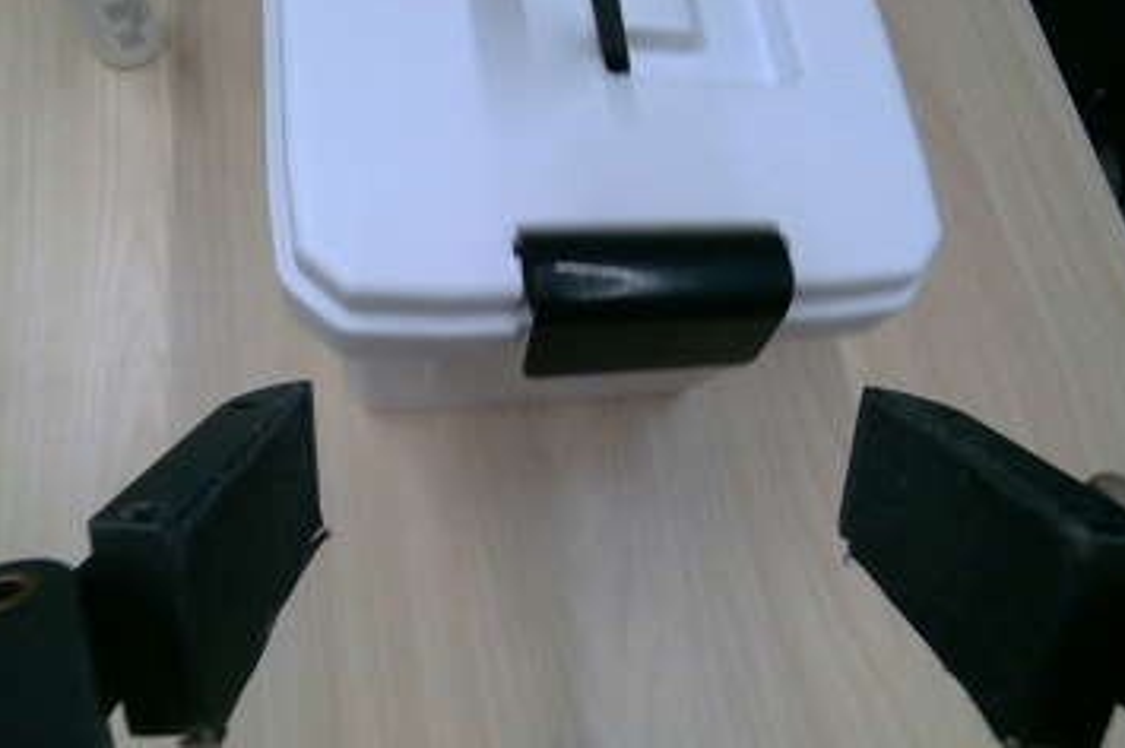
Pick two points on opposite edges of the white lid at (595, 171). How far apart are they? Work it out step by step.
True span: about 17.5 cm
Edge pixels: (270, 171), (926, 171)
Span in the image = 926 - 270 = 656 px
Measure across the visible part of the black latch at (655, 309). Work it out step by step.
True span: about 3.6 cm
Edge pixels: (655, 232), (655, 369)
Span in the image = 369 - 232 = 137 px
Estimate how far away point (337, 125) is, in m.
0.16
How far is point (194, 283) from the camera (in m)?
0.29
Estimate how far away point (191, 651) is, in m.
0.07
